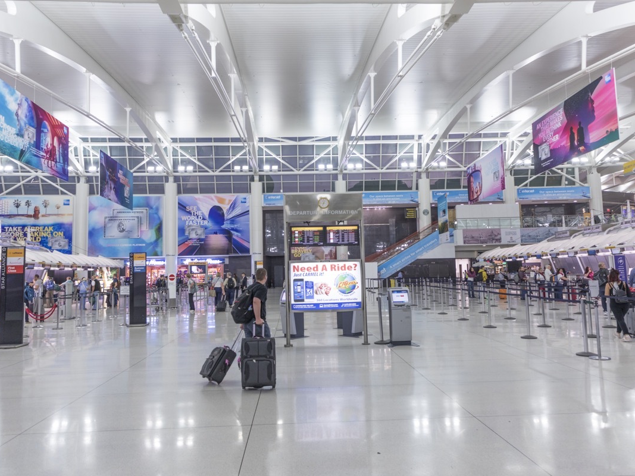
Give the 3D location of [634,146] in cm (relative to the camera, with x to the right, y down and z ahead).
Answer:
(2552, -742, 3907)

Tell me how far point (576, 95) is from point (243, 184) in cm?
2676

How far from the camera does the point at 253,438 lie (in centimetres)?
423

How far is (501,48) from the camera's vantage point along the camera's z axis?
70.9 feet

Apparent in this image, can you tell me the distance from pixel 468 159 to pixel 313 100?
1756 centimetres

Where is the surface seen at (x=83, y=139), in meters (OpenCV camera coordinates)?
(-17.76, -7.48, 35.81)

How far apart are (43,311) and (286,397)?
15.7 m

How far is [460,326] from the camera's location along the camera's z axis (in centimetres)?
1247

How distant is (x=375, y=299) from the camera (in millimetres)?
23276

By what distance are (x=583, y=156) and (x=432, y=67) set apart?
69.7 ft

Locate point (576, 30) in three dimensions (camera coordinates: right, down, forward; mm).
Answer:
(9759, -7829, 18186)

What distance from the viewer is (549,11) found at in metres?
18.6

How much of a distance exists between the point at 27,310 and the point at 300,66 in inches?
607

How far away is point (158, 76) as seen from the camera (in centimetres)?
2335

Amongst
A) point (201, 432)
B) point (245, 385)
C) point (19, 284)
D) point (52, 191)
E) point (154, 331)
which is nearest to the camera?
point (201, 432)

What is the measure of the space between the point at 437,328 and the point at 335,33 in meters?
13.2

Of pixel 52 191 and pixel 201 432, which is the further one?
pixel 52 191

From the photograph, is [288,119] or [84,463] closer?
[84,463]

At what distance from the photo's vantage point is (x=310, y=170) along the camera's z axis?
38.7 metres

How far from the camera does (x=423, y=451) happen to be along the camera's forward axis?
12.7 ft

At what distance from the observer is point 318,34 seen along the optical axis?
64.4ft

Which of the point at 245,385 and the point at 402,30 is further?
the point at 402,30

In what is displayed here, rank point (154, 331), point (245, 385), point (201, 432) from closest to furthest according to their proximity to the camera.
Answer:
1. point (201, 432)
2. point (245, 385)
3. point (154, 331)
